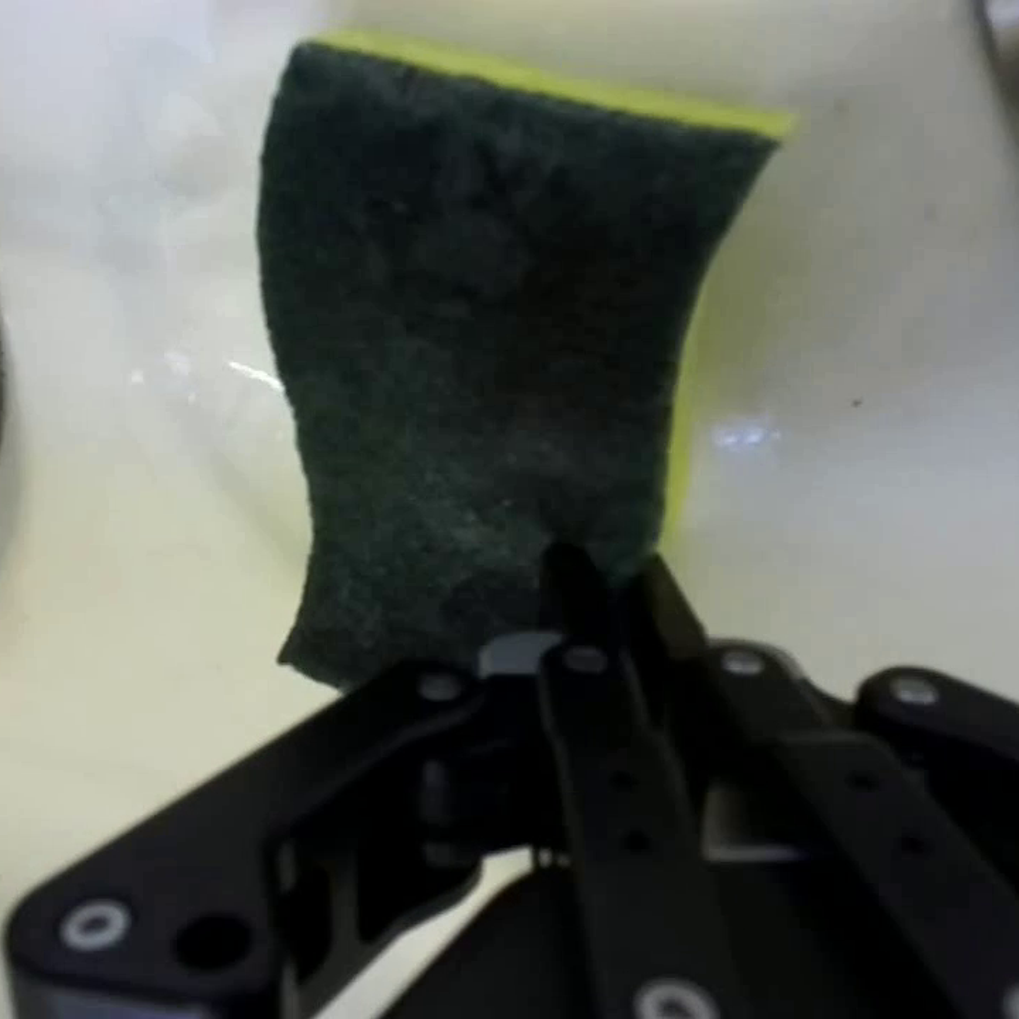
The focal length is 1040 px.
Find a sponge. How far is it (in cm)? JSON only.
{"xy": [500, 203], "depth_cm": 13.9}
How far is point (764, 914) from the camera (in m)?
0.088
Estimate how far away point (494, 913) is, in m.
0.089
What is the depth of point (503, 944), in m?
0.085
